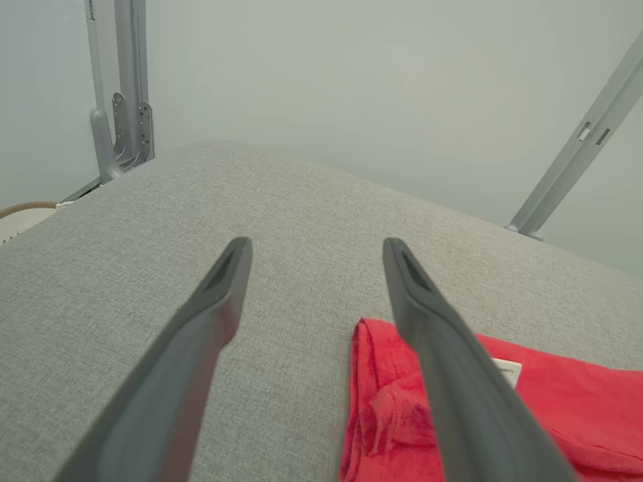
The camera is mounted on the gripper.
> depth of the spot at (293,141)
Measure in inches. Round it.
About 31 inches
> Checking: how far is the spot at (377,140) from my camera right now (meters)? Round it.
About 0.75 meters
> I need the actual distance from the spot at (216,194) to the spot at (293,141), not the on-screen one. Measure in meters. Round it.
About 0.48 meters
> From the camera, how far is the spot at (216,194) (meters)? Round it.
About 0.36 meters
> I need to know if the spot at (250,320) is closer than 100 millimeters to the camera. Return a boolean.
False
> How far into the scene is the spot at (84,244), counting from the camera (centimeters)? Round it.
About 27 centimeters
